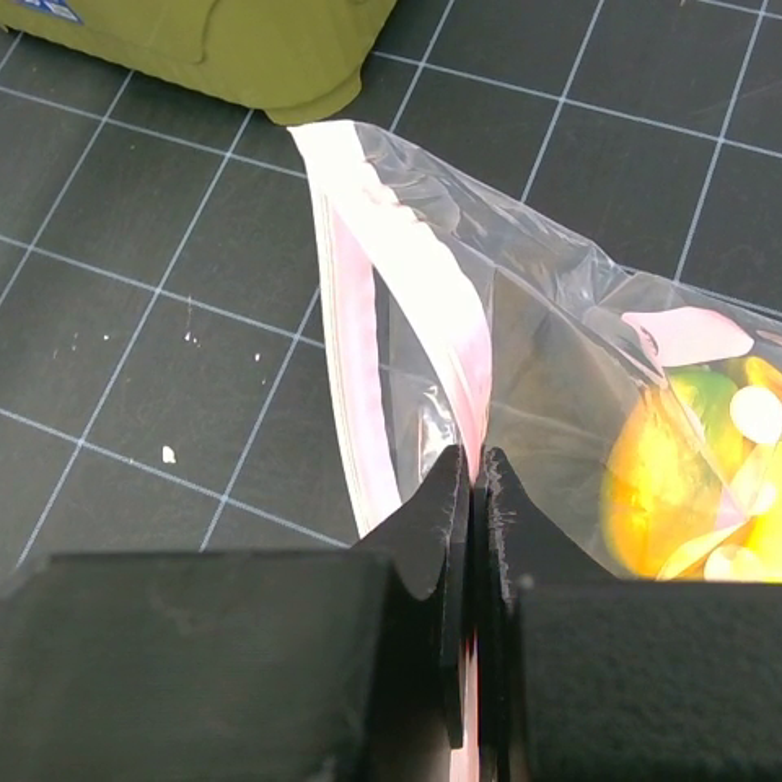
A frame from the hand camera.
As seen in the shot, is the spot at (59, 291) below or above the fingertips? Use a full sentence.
The spot at (59, 291) appears above the fingertips in the shot.

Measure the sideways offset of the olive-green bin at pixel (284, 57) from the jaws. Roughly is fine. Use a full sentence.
The horizontal offset in the image from the tool tip to the olive-green bin at pixel (284, 57) is 12 centimeters left.

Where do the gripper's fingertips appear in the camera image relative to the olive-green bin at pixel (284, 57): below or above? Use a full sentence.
The gripper's fingertips appear below the olive-green bin at pixel (284, 57) in the camera image.

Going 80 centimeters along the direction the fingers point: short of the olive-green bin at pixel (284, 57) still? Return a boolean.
false

